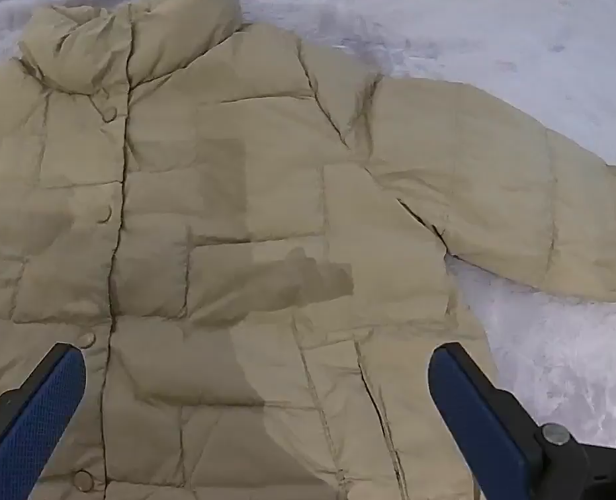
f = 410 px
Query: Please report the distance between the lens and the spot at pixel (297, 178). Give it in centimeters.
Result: ~30.9 centimeters
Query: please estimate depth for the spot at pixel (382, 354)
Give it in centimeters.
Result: ~27.3 centimeters
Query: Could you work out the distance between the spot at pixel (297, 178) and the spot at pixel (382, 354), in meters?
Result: ~0.144 meters
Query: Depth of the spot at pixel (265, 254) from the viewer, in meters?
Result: ~0.288 meters
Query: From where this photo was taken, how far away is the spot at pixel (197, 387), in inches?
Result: ~10.0 inches
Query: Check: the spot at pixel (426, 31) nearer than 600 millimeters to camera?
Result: yes
